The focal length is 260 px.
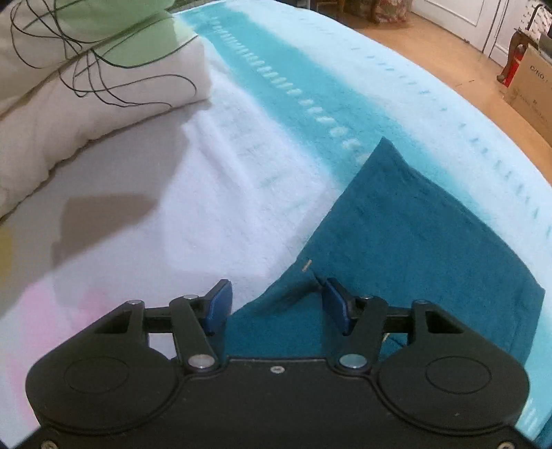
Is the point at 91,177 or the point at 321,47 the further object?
the point at 321,47

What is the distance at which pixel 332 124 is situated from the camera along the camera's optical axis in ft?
0.67

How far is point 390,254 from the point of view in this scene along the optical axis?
5.83 inches

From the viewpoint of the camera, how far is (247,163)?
0.19m

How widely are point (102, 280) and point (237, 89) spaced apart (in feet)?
0.69

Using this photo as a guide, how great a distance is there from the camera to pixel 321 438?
3.5cm

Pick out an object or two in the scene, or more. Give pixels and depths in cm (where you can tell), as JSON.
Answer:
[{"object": "cardboard box", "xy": [534, 90]}, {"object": "pants", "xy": [414, 235], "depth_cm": 15.3}]

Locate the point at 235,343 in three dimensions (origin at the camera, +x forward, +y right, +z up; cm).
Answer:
(12.8, -2.4, -6.1)

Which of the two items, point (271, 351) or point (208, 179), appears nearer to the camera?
point (271, 351)

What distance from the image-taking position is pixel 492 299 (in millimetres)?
130

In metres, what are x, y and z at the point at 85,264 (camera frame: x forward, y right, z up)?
(0.154, -0.147, -0.027)

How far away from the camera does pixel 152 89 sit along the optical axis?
0.18m

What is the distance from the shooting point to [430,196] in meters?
0.17

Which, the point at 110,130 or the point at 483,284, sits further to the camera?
the point at 110,130

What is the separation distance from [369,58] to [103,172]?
33.2 cm

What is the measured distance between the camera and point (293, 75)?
0.793 ft

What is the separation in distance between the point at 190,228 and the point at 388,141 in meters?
0.16

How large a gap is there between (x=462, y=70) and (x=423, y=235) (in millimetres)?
1339
